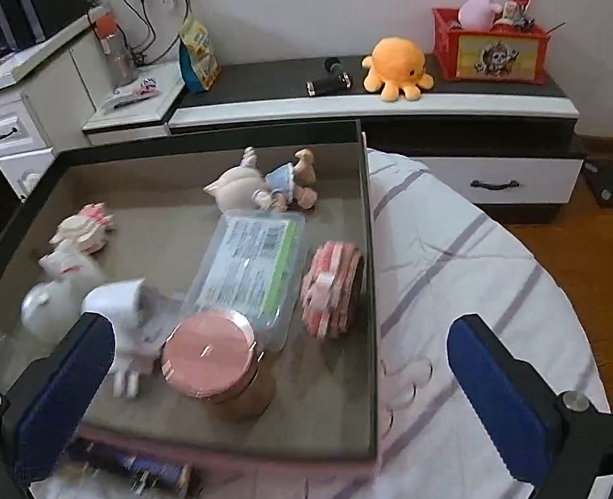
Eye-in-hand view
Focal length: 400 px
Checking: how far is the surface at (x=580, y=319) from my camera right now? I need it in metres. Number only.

0.917

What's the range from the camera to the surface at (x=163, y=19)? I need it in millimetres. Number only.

1119

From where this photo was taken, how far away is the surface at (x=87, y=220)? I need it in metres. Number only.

0.288

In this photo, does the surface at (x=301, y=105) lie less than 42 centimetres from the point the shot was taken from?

No

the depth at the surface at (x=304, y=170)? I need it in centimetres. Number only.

29.5

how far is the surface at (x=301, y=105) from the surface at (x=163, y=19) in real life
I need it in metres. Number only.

0.621

